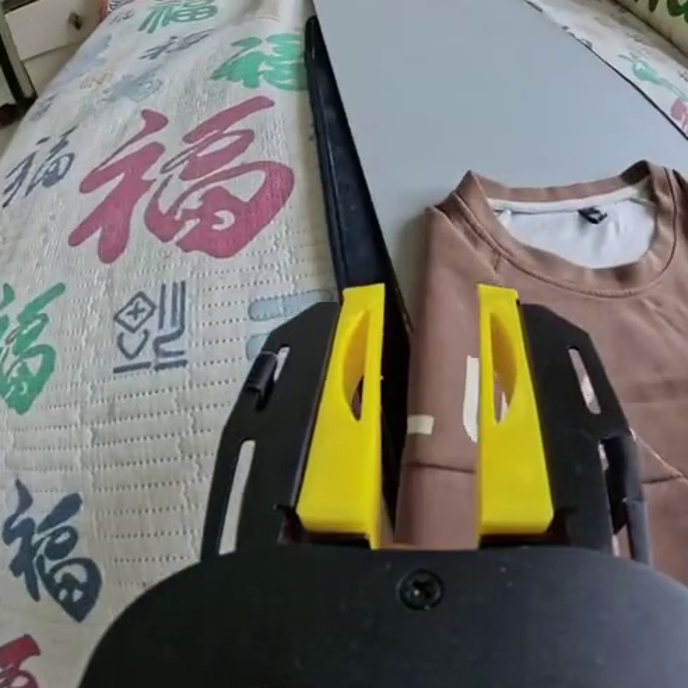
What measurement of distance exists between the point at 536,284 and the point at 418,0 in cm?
89.6

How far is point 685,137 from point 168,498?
3.444 ft

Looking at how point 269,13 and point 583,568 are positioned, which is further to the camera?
point 269,13

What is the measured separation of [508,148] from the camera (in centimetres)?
47.4

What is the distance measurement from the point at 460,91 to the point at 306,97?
0.257m

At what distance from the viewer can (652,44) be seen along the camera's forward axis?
84.2 centimetres

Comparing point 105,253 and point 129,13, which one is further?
point 129,13

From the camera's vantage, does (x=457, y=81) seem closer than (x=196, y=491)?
No

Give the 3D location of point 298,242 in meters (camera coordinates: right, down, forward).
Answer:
(-0.053, -0.111, 0.433)

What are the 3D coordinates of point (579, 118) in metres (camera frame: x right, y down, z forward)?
(0.396, -0.386, 0.518)

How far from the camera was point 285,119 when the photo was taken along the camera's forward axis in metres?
0.536

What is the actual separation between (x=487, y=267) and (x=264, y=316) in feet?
0.743

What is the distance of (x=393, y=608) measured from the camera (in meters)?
0.051

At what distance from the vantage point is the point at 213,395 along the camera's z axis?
361 millimetres

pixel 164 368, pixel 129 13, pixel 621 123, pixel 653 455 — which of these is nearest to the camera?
pixel 653 455

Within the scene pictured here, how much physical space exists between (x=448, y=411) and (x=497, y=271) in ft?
0.522

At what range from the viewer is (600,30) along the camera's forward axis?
2.646 feet

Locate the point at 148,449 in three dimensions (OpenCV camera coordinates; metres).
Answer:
(-0.180, 0.098, 0.341)

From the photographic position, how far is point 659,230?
393 millimetres

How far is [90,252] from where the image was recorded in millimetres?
442

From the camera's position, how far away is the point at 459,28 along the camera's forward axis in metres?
0.666

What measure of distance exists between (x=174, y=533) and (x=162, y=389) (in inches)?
5.13

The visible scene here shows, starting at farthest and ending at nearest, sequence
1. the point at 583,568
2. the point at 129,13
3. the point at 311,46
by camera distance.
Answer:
the point at 129,13
the point at 311,46
the point at 583,568
